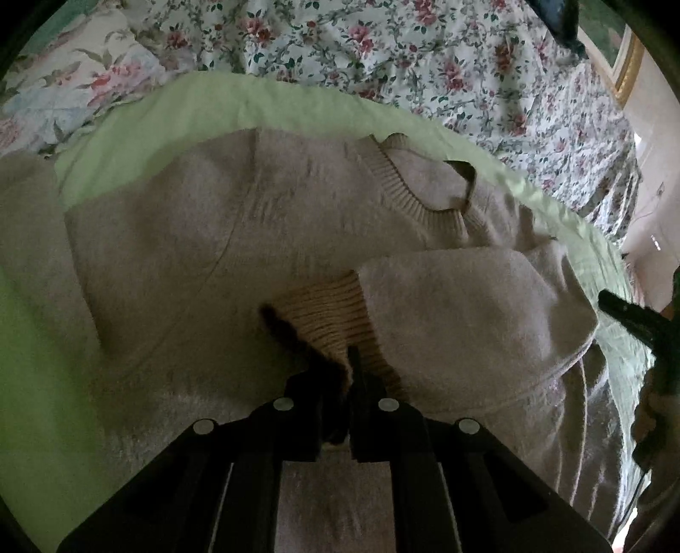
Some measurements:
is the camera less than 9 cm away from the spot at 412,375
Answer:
Nope
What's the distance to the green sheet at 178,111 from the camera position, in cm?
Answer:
20.2
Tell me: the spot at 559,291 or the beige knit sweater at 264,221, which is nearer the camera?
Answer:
beige knit sweater at 264,221
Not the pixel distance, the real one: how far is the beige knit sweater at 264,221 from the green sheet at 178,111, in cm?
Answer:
20.1
